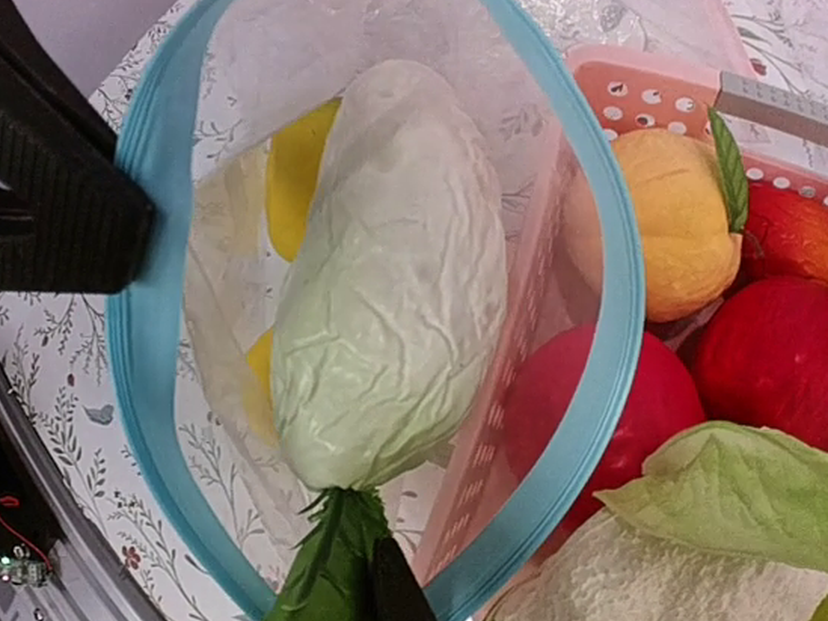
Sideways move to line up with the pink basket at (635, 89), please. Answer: Right 11.4 centimeters
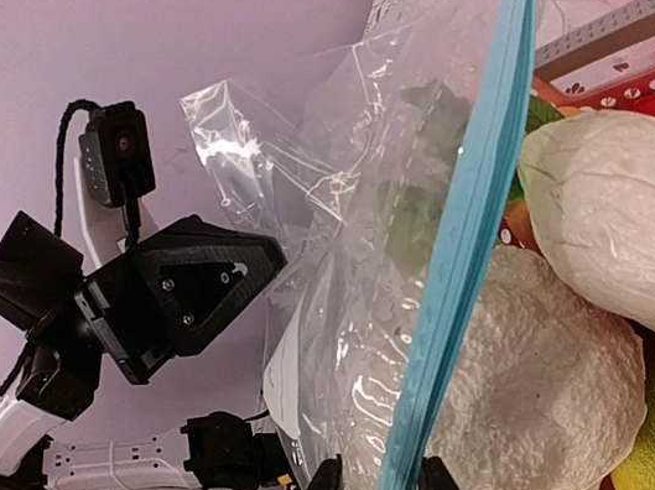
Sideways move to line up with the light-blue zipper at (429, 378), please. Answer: Right 1.1 centimeters
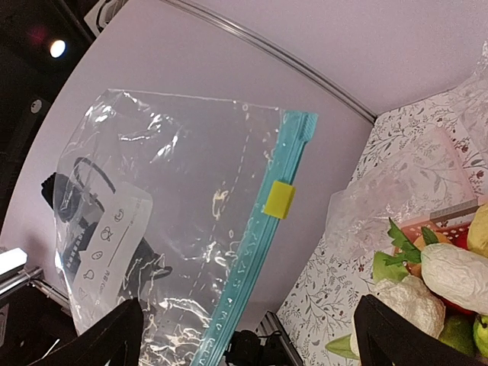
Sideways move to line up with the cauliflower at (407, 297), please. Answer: Right 17.6 centimeters
